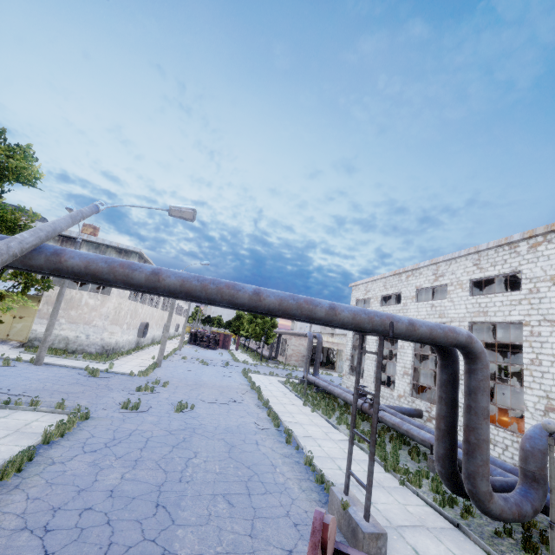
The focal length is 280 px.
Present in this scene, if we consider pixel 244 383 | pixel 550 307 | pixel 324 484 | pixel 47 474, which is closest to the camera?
pixel 47 474

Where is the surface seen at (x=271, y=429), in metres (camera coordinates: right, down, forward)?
(-0.27, 7.25, 13.22)

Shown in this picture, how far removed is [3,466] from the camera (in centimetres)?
663

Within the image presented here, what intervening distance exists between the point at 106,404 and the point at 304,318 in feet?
38.3

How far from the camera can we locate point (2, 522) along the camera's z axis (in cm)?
535

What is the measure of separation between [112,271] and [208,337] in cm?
4926

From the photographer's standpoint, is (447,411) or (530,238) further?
(530,238)

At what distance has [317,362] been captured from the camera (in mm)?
27828

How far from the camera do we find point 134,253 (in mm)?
26391

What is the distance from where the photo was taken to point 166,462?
8586mm

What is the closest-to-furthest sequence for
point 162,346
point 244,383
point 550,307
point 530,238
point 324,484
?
point 324,484
point 550,307
point 530,238
point 244,383
point 162,346

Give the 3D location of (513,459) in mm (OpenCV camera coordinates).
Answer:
(10605, 8153, 12453)

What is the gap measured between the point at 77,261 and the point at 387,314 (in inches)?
279

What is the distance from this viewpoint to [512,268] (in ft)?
46.8

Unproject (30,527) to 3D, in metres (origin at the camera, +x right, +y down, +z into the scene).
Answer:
(-4.75, 4.81, 5.34)

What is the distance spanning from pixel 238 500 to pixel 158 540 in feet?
7.52

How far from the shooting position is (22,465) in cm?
692

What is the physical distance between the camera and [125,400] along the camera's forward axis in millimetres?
13930

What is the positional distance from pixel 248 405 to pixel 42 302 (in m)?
20.6

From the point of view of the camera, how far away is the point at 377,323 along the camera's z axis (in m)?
6.89

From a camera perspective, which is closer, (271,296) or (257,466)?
(271,296)

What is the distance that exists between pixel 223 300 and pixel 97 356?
21.7m

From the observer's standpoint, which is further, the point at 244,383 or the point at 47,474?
the point at 244,383
